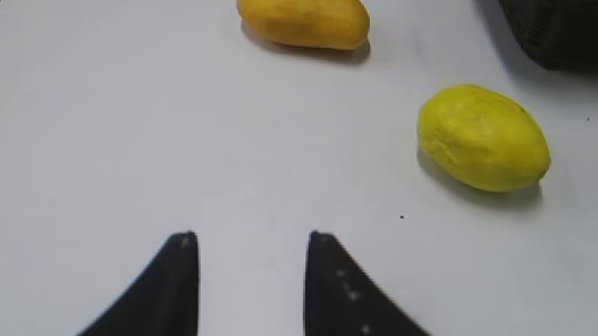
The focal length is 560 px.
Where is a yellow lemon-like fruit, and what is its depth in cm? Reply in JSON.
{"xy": [482, 139], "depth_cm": 32.9}
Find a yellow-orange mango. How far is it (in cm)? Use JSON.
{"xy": [303, 10], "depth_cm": 42.3}
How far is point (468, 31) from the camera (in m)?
0.457
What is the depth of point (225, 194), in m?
0.376
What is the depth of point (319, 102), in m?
0.421
